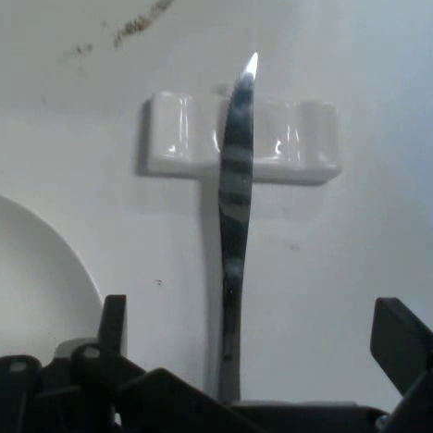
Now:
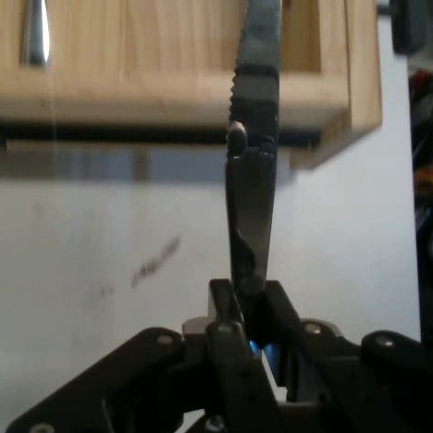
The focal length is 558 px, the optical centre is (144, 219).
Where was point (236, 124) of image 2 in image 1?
moved
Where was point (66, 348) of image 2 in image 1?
[33, 112]
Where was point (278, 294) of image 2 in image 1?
on the gripper
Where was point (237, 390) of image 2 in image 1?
on the gripper
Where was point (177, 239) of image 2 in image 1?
out of view
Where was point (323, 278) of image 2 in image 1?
[344, 47]
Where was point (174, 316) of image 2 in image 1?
[164, 83]
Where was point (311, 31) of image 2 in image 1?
out of view
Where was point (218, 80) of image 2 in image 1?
out of view
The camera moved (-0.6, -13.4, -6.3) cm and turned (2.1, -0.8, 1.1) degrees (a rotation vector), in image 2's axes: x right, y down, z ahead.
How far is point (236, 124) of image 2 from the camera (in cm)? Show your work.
Match in image 1: it moved, so can't triangulate
Depth ~ 16.9 cm
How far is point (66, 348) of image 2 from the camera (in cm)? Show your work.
Match in image 1: (33, 112)
Lens distortion: small
With the camera's turn undone = (33, 112) rotated by (-2.1, 0.8, -1.1) degrees = (40, 135)
Disparity in y = 135 - 348 = -213 px
Pixels from centre = 135 - 219 = -84 px
Depth = (focal length * move down - pixels from centre * move ahead) / disparity = (558 * (-13.4) - (-84) * (-6.3)) / (-213) = (-7477.2 - 529.2) / (-213) = -8006.4 / (-213) = 37.6 cm
